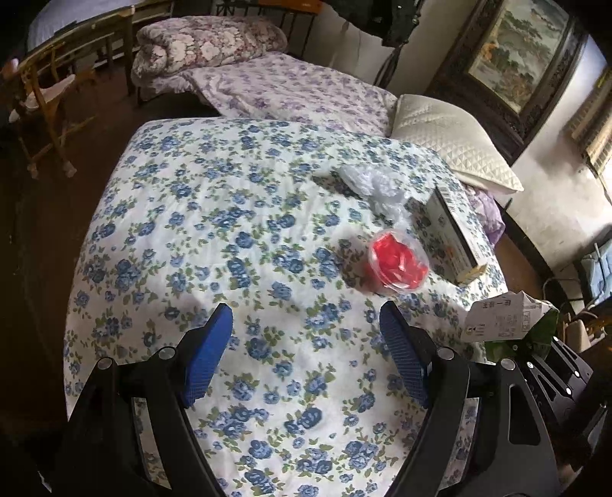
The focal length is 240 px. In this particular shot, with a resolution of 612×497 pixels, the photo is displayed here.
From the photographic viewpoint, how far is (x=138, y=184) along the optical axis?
0.184 metres

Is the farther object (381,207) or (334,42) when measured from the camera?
(334,42)

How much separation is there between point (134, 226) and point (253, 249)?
4.34 inches

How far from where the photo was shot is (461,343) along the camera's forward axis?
0.178 metres

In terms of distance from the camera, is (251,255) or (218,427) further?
(251,255)

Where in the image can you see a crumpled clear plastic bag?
(373, 183)

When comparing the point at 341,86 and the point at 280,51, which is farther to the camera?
the point at 280,51

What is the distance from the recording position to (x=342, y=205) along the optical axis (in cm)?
22.9

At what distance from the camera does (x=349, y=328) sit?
166 mm

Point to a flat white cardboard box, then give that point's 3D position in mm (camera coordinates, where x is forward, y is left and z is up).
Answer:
(451, 233), at (212, -151, 12)

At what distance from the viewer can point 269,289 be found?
0.553ft

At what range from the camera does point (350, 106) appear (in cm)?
78.7

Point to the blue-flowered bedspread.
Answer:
(237, 244)

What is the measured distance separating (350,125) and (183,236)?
597 mm

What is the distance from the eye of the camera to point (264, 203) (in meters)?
0.208

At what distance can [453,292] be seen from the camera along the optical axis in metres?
0.208

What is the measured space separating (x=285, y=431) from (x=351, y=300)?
11.1 centimetres

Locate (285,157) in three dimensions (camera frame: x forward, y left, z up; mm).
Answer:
(248, 23, 97)

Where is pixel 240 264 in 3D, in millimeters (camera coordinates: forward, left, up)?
(173, 50, -15)

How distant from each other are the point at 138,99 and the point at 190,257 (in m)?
1.596
